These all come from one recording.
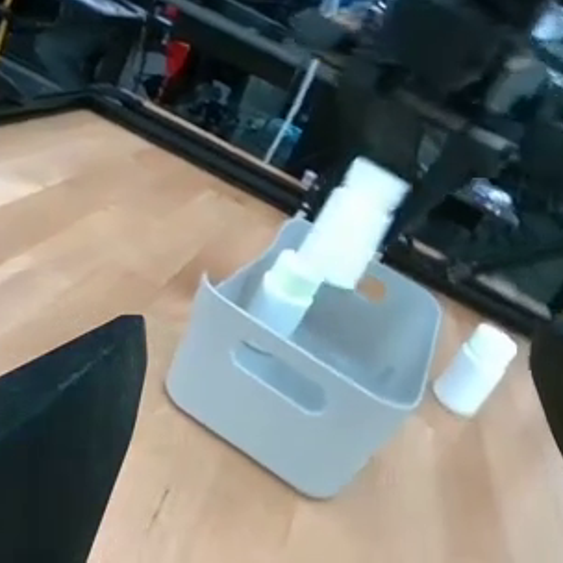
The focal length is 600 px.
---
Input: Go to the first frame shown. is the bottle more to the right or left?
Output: right
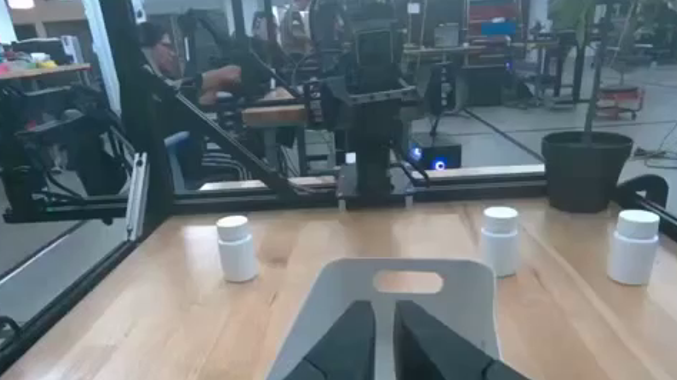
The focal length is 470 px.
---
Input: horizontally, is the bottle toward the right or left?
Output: left
